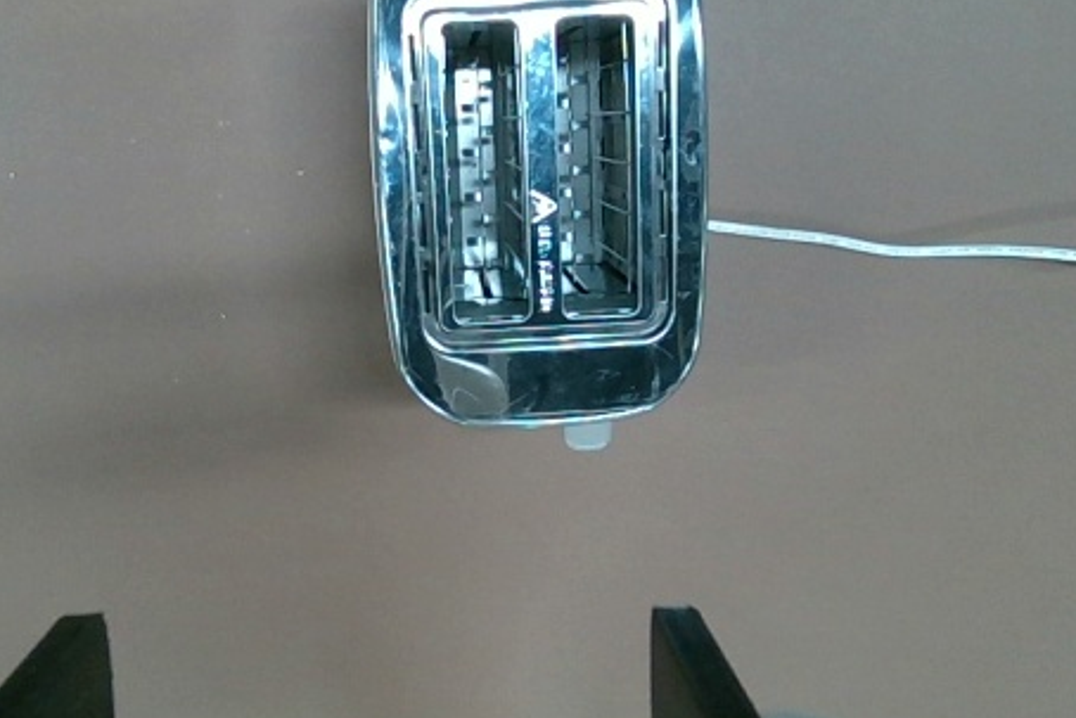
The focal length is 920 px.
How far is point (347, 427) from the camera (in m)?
0.634
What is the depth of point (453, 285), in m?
0.442
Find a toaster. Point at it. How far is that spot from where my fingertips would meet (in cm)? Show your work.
Where the fingertips would meet: at (381, 626), depth ≈ 16.4 cm
Toaster: at (536, 152), depth ≈ 42.4 cm
Forward = object depth - fingertip depth = 42.4 - 16.4 = 26.0 cm
Right of the fingertips ≈ 5.5 cm
Down from the fingertips ≈ -12.4 cm
Straight-line distance = √(forward² + right² + down²) = √(26.0² + 5.5² + (-12.4)²) = 29.3 cm
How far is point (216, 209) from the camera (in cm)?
60.6
